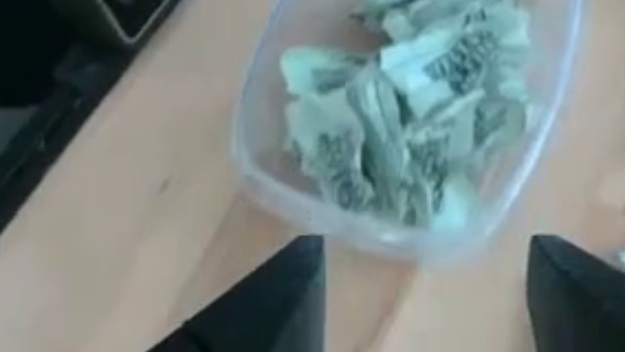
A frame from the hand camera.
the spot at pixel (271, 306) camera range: 8.3 cm
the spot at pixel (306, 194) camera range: 25.6 cm
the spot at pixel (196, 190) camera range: 26.6 cm
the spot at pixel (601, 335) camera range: 7.6 cm
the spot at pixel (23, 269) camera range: 25.9 cm
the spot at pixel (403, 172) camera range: 22.4 cm
